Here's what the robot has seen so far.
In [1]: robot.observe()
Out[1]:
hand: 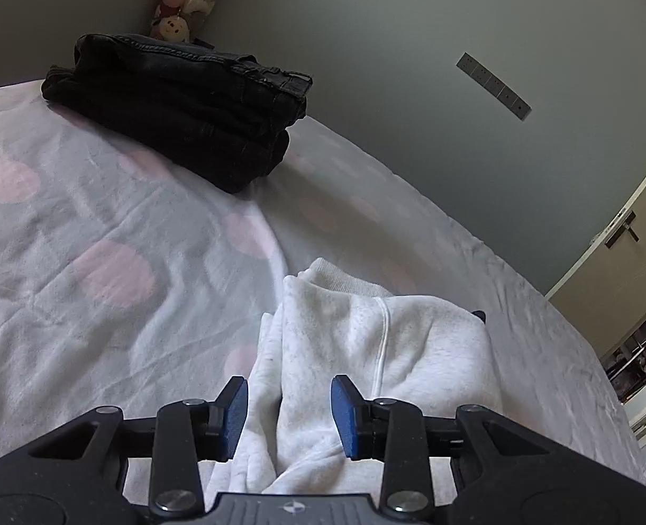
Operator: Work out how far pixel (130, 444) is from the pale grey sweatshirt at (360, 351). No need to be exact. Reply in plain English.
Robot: Best guess: 25 cm.
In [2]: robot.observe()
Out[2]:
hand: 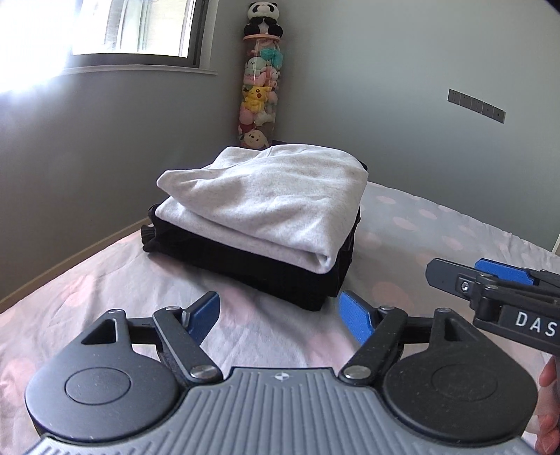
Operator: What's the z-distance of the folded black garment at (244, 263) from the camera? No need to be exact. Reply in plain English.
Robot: The folded black garment at (244, 263) sits about 37 cm away.
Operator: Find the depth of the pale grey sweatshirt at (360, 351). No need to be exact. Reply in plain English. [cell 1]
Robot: 31 cm.
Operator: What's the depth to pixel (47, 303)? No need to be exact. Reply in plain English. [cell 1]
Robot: Its depth is about 22 cm.
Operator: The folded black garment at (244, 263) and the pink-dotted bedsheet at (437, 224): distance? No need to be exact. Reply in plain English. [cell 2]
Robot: 68 cm
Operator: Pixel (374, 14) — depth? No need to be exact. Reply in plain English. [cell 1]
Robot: Roughly 159 cm.
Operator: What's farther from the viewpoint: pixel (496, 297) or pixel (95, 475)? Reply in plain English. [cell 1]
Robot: That would be pixel (496, 297).
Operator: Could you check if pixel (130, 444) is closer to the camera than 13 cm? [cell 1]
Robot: Yes.
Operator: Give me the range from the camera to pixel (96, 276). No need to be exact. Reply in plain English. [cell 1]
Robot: 27 cm.
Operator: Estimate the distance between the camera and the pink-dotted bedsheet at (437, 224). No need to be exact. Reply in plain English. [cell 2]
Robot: Looks like 74 cm.
